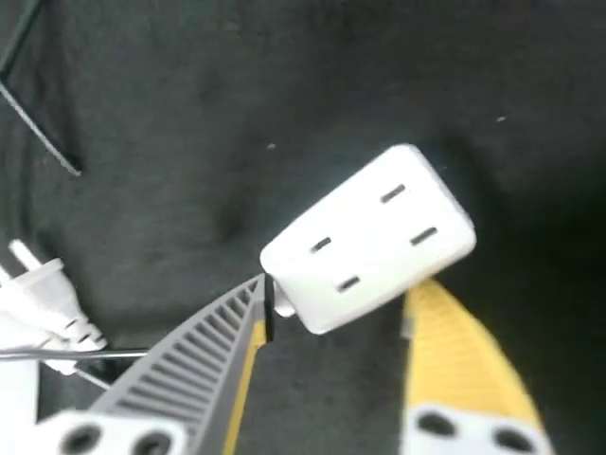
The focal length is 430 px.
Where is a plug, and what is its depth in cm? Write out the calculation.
Pixel: (392, 227)
Opposite edges: (289, 302), (446, 188)
Apparent size = √((446 − 289)² + (302 − 188)²) = 194 px
True size ≈ 5.0 cm
Depth = focal length × true size / apparent size = 430 × 5.0 / 194 = 11.1 cm
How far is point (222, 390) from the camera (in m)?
0.087
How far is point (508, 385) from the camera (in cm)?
8.3
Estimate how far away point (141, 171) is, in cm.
14.2
